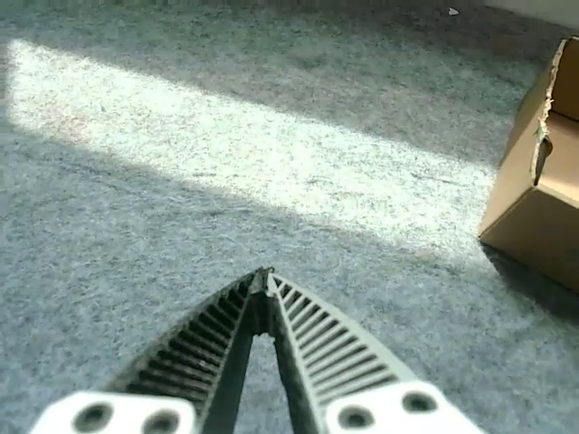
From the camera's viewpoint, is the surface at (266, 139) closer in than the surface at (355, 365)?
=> No
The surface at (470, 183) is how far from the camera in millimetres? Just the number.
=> 256
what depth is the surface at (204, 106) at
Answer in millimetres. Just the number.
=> 261
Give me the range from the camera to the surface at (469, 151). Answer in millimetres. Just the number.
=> 271
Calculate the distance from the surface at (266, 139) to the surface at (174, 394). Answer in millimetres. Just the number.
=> 190
